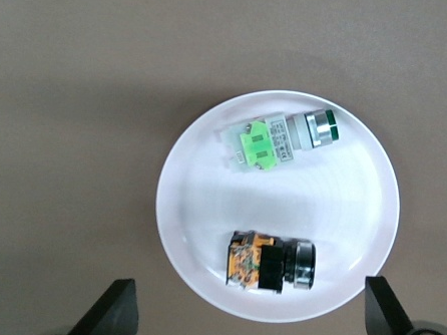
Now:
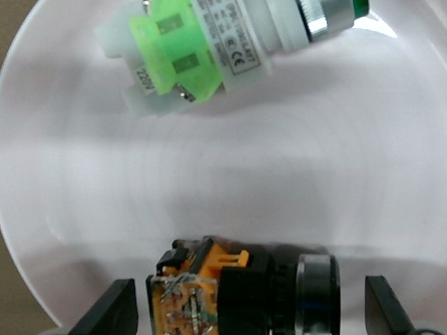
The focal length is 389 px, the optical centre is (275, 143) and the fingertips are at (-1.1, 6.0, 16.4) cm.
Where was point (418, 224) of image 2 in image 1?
[354, 233]
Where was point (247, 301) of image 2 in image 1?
[274, 260]
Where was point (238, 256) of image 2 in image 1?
[268, 240]
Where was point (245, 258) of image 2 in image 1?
[272, 241]
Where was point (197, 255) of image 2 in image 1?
[248, 238]
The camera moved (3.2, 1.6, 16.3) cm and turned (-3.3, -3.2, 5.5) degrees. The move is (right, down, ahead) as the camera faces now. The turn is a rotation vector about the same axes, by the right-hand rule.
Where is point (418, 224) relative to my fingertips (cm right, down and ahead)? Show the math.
In image 1: (354, 233)
Lens distortion: small
Corrected for the turn = (354, 233) rotated by (3.3, 3.2, -5.5) degrees = (383, 202)
Shift in x = 383 - 418 = -35 px
Pixels from centre = 383 - 275 = 108 px
Depth = (focal length * move right - pixels from centre * move ahead) / shift = (389 * 3.2 - 108 * 16.3) / (-35) = (1244.8 - 1760.4) / (-35) = -515.6 / (-35) = 14.7 cm
Right of the camera = (x - centre x) * depth / focal length = (418 - 275) * 14.7 / 389 = 5.4 cm
Down from the camera = (y - centre y) * depth / focal length = (224 - 143) * 14.7 / 389 = 3.1 cm
Offset = (right, down, depth) - fingertips = (5.4, 3.1, 14.7) - (-1.1, 6.0, 16.4) = (6.5, -2.9, -1.7) cm
Between the fingers? no
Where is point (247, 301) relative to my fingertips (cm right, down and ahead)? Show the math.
In image 1: (274, 260)
Lens distortion: small
Corrected for the turn = (274, 260) rotated by (3.3, 3.2, -5.5) degrees = (306, 235)
Shift in y = 235 - 301 = -66 px
Pixels from centre = 235 - 143 = 92 px
Depth = (focal length * move down - pixels from centre * move ahead) / shift = (389 * 1.6 - 92 * 16.3) / (-66) = (622.4 - 1499.6) / (-66) = -877.2 / (-66) = 13.3 cm
Right of the camera = (x - centre x) * depth / focal length = (247 - 275) * 13.3 / 389 = -1.0 cm
Down from the camera = (y - centre y) * depth / focal length = (301 - 143) * 13.3 / 389 = 5.4 cm
Offset = (right, down, depth) - fingertips = (-1.0, 5.4, 13.3) - (-1.1, 6.0, 16.4) = (0.1, -0.6, -3.1) cm
Between the fingers? maybe
